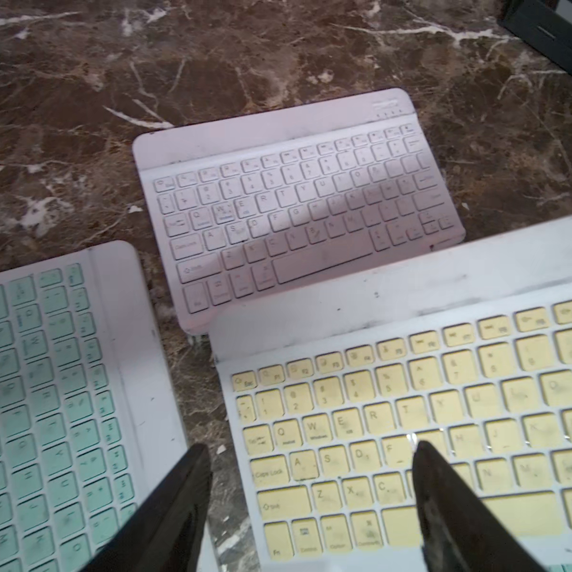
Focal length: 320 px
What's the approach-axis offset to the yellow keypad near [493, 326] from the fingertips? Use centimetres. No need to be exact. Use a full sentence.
The remaining forward travel before the fingers are even with the yellow keypad near [493, 326] is 7 centimetres.
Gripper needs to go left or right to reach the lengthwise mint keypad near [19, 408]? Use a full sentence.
To reach the lengthwise mint keypad near [19, 408], the hand has to go left.
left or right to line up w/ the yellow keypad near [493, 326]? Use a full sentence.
Horizontally, the yellow keypad near [493, 326] is offset from the gripper to the right.
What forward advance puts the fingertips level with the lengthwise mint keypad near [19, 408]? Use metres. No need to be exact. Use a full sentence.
The lengthwise mint keypad near [19, 408] lies ahead of the gripper tips, along the gripper axis, by 0.08 metres.
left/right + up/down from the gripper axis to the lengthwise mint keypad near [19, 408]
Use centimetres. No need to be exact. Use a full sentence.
Aligning the claw with the lengthwise mint keypad near [19, 408] in the tool frame takes 18 centimetres left and 7 centimetres down.
